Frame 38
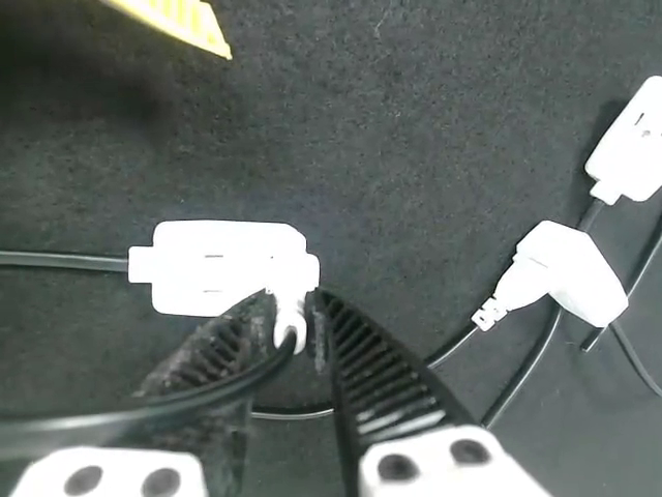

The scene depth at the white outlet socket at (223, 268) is 15.0 centimetres.
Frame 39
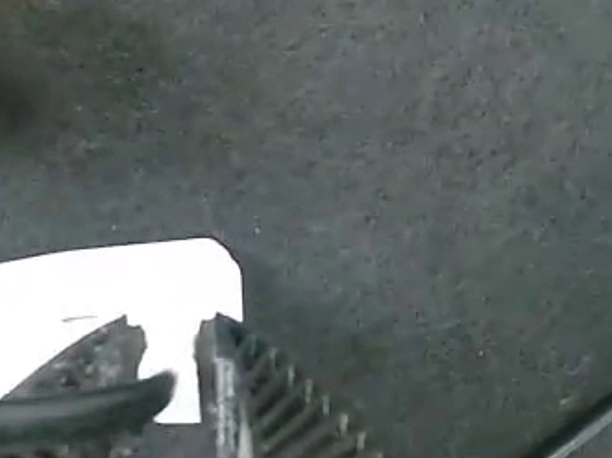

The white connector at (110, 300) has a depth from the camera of 14.5 centimetres.
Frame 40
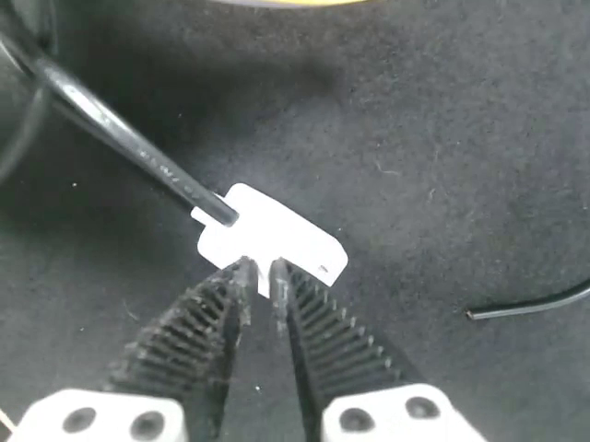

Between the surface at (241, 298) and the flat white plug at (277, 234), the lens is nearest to the surface at (241, 298).
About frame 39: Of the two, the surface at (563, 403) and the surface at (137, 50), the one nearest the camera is the surface at (137, 50).
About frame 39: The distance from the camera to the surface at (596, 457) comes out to 20.4 centimetres.
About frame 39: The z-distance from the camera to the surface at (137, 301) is 14.5 centimetres.
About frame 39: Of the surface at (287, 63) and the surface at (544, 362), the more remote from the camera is the surface at (544, 362).
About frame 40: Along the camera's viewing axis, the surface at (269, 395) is 18.5 centimetres out.
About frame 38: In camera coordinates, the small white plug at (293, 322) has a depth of 13.1 centimetres.
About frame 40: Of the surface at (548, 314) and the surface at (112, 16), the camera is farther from the surface at (548, 314).
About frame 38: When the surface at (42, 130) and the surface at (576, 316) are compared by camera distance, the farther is the surface at (576, 316).
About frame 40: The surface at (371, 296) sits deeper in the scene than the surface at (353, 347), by 7.8 centimetres.
